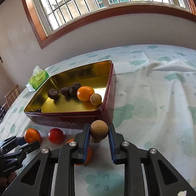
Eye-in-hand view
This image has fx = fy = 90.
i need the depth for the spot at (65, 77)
307 millimetres.
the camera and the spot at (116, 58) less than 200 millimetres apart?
No.
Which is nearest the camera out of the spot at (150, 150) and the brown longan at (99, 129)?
The spot at (150, 150).
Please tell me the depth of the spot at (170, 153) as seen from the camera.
79 millimetres.
